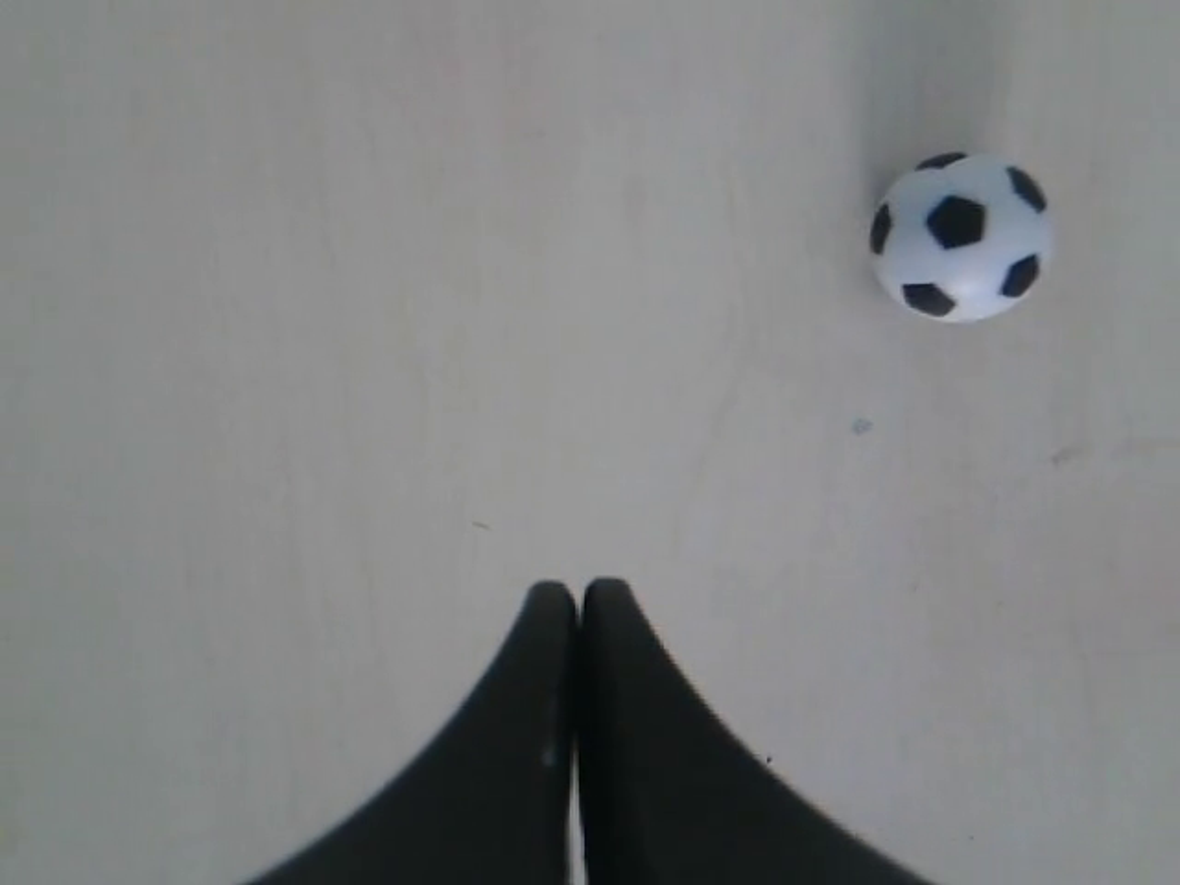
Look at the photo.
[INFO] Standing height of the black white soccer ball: 0.035 m.
